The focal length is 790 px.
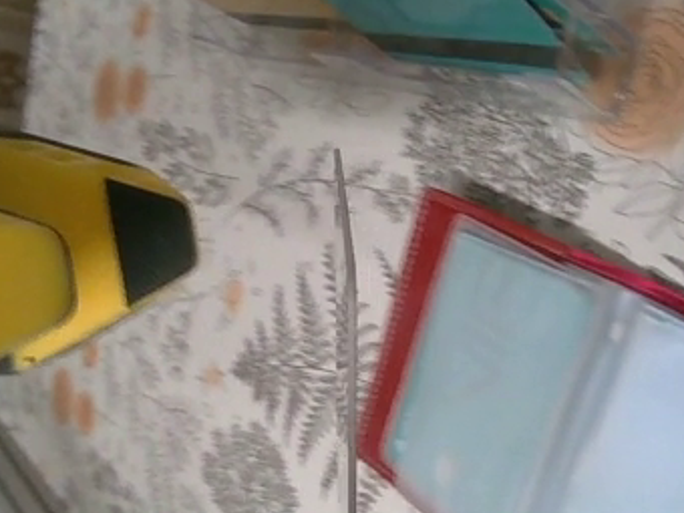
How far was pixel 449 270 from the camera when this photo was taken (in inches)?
10.06

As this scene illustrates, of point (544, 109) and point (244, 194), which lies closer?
point (544, 109)

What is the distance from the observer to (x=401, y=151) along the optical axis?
288mm

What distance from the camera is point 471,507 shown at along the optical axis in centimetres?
24.3

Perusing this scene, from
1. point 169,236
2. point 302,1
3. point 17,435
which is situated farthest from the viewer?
point 17,435

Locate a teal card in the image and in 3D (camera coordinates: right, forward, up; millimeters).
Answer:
[437,11], at (28, 230, 70)

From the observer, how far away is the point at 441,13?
22.9cm

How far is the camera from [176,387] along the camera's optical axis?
405mm

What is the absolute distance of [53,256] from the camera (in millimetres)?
125

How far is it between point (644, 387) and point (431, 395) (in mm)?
76

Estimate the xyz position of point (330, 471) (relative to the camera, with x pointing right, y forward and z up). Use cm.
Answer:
(-0.4, 30.8, -8.6)

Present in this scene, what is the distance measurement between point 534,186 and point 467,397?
0.226 feet

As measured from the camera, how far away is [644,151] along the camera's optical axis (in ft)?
0.709

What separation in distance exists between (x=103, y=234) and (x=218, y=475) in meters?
0.224

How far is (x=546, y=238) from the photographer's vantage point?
0.230 metres

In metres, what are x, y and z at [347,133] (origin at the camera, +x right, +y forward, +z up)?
(0.002, 0.312, 0.048)

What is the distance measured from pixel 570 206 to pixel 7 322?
0.542 feet

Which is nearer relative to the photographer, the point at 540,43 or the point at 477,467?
the point at 540,43
